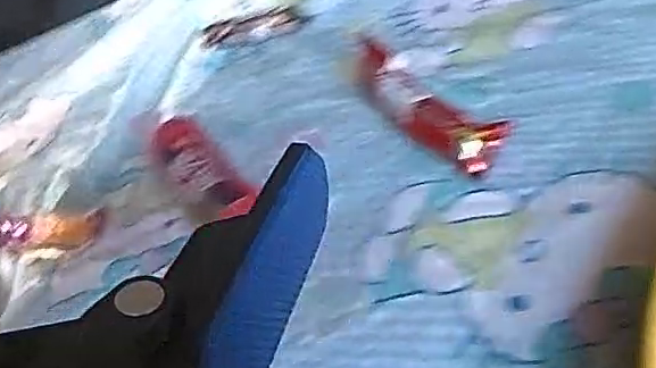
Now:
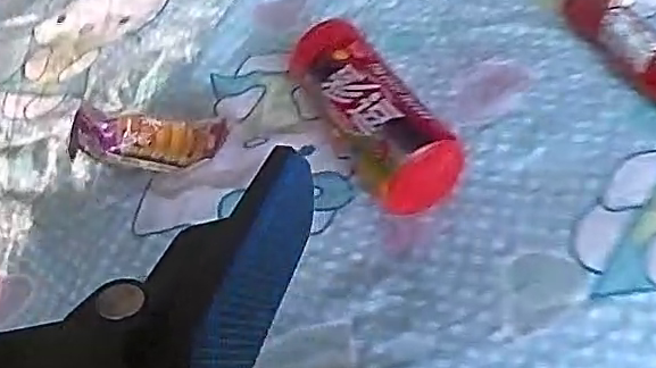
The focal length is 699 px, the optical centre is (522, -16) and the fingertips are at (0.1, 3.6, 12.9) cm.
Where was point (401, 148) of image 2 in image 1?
[220, 206]
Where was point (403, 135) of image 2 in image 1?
[222, 196]
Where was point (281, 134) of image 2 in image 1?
[152, 213]
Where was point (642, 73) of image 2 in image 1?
[409, 122]
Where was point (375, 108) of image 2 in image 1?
[203, 178]
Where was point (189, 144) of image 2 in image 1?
[79, 231]
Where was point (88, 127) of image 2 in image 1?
[3, 232]
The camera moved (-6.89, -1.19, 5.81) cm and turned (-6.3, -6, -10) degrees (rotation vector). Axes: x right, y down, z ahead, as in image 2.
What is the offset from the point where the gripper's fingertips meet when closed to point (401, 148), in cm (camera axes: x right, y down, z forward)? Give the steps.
In image 1: (220, 206)
Lens distortion: too large to triangulate
Estimated depth ~ 22.1 cm
Right of the camera ~ -4.0 cm
Down from the camera ~ 5.4 cm
From the fingertips = (right, down, depth) - fingertips = (-4.0, 5.4, 22.1) - (0.1, 3.6, 12.9) = (-4.1, 1.8, 9.2) cm
Is that point where the fingertips would close? no
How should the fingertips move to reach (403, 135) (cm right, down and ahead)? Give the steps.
In image 1: (222, 196)
Lens distortion: too large to triangulate
Estimated depth ~ 22.4 cm
Right of the camera ~ -3.9 cm
Down from the camera ~ 5.0 cm
From the fingertips = (right, down, depth) - fingertips = (-3.9, 5.0, 22.4) - (0.1, 3.6, 12.9) = (-4.0, 1.4, 9.5) cm
Is that point where the fingertips would close? no
